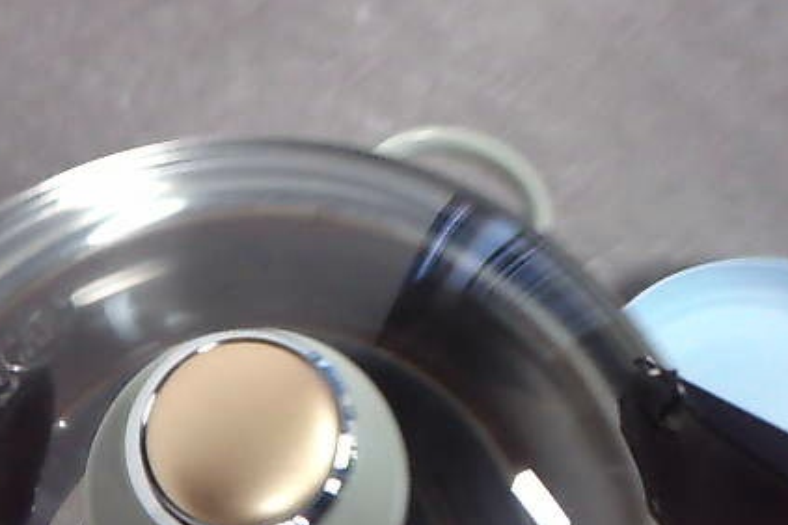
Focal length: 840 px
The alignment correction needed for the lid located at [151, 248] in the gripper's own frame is 0.06 m left and 0.03 m down.
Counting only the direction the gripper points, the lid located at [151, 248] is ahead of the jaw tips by 0.14 m.
